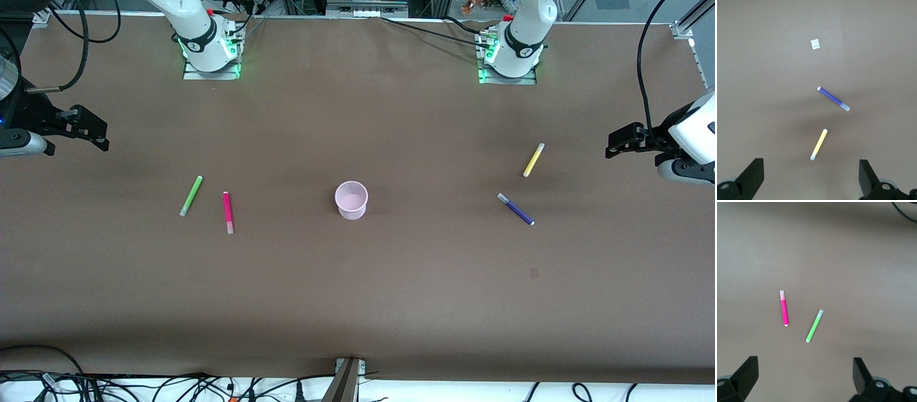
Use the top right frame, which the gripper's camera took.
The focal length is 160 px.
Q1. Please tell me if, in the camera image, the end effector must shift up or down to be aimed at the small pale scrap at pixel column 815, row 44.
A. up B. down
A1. A.

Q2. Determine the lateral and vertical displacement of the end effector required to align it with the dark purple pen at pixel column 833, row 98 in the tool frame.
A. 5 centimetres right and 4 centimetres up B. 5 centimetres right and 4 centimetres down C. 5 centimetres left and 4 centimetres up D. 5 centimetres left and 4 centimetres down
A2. A.

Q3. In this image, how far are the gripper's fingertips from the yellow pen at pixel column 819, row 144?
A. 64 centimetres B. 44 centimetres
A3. B.

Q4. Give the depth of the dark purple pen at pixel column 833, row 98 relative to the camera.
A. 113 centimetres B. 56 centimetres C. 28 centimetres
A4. B.

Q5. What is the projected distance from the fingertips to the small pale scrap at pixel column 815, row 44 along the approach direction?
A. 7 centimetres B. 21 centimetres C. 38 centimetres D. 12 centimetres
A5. C.

